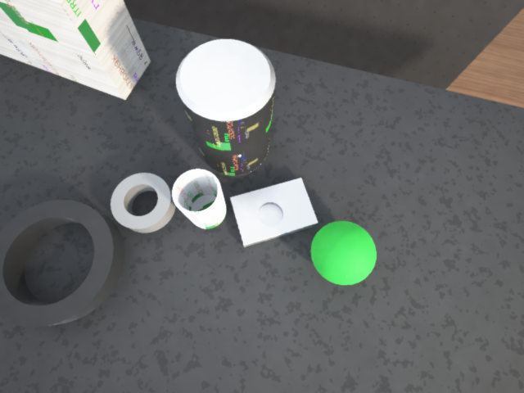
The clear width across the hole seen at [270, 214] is 2.5 centimeters.
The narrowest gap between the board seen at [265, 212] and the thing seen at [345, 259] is 1.0 centimeters.
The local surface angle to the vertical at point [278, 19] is 0°.
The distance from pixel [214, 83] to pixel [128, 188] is 13.8 centimeters.
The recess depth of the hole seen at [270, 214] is 0.7 centimeters.
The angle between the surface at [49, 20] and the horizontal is 90°.
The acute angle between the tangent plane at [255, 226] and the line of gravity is 90°.
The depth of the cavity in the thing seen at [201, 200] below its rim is 5.7 centimeters.
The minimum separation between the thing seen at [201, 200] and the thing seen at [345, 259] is 8.6 centimeters.
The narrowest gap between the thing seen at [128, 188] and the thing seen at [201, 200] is 1.4 centimeters.
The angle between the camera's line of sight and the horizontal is 72°.
